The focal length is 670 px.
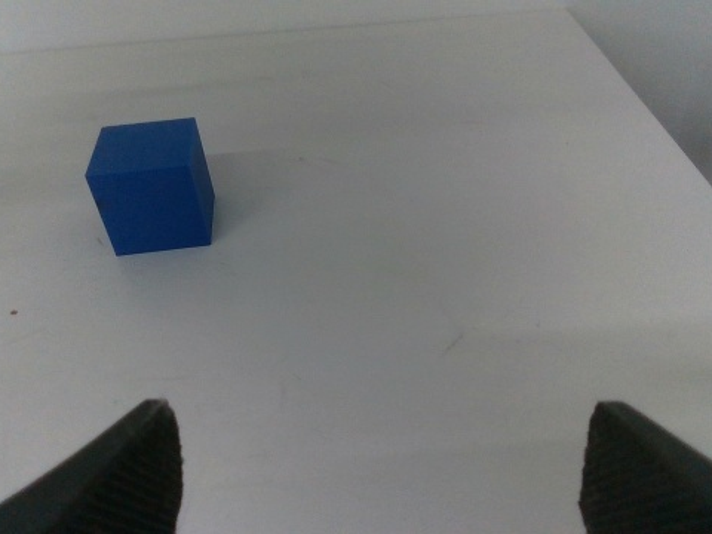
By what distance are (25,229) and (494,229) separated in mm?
269

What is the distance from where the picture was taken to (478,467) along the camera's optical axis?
0.26m

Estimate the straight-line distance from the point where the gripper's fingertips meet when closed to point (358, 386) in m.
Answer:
0.17

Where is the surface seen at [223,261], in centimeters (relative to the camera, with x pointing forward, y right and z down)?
(36.0, -7.1, -0.3)

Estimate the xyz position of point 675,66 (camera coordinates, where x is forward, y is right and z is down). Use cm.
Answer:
(63.2, 29.8, -18.8)

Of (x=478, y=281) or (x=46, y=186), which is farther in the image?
(x=46, y=186)

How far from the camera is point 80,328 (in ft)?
1.07

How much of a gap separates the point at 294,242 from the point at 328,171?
2.83 inches

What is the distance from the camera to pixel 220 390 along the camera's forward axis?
29.1 centimetres

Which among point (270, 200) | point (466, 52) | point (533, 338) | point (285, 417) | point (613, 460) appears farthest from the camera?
point (466, 52)

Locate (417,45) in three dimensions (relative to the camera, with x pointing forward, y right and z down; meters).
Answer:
(0.562, 0.051, -0.185)

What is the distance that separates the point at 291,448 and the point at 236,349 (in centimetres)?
6.2

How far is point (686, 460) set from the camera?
94 mm

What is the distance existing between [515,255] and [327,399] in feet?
0.43

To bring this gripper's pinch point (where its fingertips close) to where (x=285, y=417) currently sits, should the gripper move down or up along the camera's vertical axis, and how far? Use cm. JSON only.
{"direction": "down", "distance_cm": 3.1}

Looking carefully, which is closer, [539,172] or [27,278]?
[27,278]

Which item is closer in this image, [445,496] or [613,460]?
[613,460]

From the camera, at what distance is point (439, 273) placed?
0.34m

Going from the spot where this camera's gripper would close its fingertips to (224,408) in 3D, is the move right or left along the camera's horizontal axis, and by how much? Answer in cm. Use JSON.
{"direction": "left", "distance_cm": 6.1}

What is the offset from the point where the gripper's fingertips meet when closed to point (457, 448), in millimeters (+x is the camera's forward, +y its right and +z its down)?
(145, 34, 40)

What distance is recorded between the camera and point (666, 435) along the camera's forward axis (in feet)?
0.34

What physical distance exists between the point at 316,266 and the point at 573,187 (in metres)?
0.16

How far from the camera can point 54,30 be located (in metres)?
0.59

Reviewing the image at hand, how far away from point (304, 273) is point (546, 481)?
15.7 cm

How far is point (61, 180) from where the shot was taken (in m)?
0.43

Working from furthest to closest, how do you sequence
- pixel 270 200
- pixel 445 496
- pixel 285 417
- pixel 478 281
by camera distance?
pixel 270 200 > pixel 478 281 > pixel 285 417 > pixel 445 496

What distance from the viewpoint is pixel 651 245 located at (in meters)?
0.35
